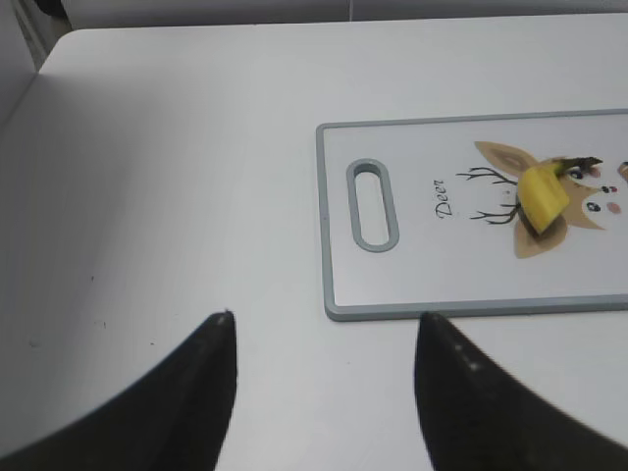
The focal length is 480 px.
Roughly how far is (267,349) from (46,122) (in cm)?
37.0

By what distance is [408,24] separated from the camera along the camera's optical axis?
63.7 cm

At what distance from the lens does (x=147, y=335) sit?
0.370m

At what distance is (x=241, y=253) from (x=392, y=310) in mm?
136

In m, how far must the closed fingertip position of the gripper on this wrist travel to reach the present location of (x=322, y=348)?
0.248

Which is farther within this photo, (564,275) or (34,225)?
(34,225)

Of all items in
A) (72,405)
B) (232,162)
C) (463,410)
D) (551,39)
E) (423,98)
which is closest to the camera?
(463,410)

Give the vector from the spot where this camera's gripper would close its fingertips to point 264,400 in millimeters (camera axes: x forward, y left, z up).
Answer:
(217, 39, -94)

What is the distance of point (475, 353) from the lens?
0.096 meters

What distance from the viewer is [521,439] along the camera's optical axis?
0.223 ft

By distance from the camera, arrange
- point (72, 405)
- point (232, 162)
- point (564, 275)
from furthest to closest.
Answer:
point (232, 162) → point (564, 275) → point (72, 405)

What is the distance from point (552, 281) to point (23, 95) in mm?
587

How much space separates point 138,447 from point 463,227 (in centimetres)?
38.8

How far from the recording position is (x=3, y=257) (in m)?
0.418

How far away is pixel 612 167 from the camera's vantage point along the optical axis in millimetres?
460

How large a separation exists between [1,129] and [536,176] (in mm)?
543

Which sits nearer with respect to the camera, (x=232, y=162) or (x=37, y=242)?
(x=37, y=242)

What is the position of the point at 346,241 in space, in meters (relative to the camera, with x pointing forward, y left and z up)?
(0.416, -0.025, -0.019)

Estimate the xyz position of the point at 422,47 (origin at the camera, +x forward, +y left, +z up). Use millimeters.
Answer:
(603, -131, 214)

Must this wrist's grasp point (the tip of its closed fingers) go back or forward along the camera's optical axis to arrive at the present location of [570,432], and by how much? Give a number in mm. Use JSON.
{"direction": "back", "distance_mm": 50}

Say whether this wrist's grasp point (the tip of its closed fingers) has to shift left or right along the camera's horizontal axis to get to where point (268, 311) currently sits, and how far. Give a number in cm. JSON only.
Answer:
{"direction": "left", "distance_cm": 4.1}

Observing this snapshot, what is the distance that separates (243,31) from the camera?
2.081 feet

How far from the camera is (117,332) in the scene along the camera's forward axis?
14.66 inches

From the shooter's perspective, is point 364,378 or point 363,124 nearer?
point 364,378

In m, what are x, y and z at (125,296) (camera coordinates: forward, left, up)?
(0.391, 0.155, -0.062)

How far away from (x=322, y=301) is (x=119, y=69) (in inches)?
15.90

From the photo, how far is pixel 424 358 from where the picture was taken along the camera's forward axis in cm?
10.9
